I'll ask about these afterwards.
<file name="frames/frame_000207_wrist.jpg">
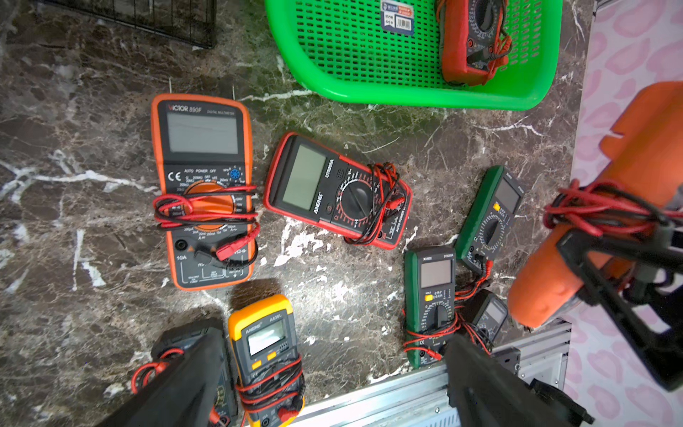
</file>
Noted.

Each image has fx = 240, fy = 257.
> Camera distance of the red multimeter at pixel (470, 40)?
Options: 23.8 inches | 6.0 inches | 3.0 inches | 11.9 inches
11.9 inches
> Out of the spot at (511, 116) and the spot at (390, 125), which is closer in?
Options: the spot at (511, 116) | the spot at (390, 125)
the spot at (390, 125)
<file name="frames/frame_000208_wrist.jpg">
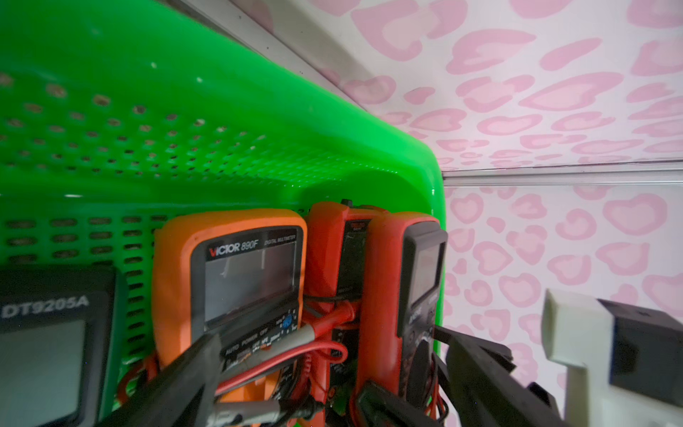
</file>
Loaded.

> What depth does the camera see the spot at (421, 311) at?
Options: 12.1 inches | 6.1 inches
6.1 inches
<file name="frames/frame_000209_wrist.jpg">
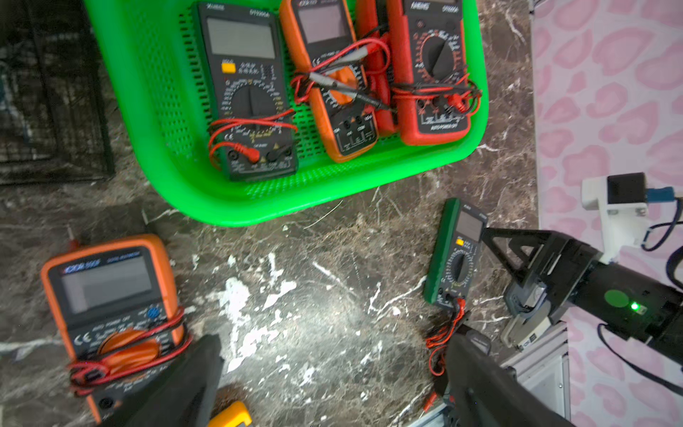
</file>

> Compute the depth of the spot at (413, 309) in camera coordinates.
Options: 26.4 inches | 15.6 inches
15.6 inches
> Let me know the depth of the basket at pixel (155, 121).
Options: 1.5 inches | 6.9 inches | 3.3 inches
6.9 inches
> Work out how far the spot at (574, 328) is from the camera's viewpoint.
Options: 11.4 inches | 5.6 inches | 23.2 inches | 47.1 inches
23.2 inches
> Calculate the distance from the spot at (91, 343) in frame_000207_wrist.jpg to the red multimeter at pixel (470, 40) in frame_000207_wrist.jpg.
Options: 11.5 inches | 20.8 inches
20.8 inches
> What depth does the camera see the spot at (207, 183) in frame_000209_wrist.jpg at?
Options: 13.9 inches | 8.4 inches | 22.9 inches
8.4 inches
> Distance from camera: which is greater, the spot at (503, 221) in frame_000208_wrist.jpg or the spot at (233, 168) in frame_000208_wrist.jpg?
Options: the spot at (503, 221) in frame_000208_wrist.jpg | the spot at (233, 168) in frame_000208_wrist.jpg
the spot at (503, 221) in frame_000208_wrist.jpg
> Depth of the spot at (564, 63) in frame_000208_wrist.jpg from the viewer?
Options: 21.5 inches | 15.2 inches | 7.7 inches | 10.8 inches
7.7 inches
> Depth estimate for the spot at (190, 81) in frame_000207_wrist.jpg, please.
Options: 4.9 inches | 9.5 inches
9.5 inches
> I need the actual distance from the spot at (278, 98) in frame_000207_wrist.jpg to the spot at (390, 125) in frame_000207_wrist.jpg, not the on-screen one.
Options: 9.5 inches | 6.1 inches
6.1 inches
